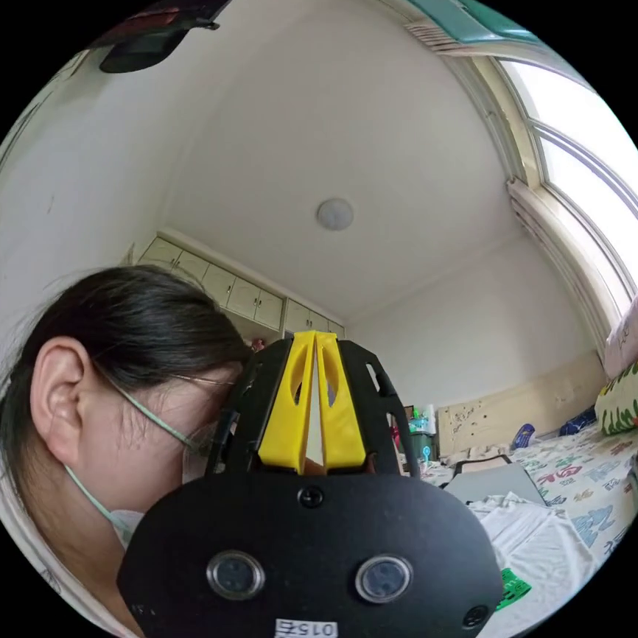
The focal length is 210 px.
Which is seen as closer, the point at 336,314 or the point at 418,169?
the point at 418,169

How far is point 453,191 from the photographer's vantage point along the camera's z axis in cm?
243.2

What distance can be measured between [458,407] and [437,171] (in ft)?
11.505

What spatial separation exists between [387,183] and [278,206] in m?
1.664

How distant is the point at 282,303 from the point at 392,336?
2.549 meters

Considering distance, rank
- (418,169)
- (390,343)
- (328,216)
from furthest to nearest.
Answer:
(390,343)
(328,216)
(418,169)

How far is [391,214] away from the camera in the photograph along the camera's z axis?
2966mm

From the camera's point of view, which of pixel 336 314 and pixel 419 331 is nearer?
pixel 419 331

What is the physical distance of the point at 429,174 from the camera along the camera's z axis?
231.5 cm

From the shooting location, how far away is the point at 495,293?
9.174 feet

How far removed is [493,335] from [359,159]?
3.255 meters

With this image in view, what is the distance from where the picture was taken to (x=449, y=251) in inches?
132.87

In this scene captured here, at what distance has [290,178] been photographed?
2.609 meters

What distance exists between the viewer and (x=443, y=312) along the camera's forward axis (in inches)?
139.01

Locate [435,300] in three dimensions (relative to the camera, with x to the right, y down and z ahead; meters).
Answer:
(2.314, -0.399, 3.769)

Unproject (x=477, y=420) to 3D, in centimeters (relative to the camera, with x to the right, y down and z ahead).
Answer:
(237.3, 142.2, 229.8)

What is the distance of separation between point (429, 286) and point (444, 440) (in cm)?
297.7

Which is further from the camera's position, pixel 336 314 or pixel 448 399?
pixel 336 314

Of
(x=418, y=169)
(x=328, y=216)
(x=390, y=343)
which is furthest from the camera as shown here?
(x=390, y=343)

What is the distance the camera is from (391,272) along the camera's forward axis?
399.6cm

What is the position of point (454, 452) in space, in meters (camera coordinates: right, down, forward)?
(2.021, 1.899, 2.259)

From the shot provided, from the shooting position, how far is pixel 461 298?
10.922 ft

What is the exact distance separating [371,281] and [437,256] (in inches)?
55.61
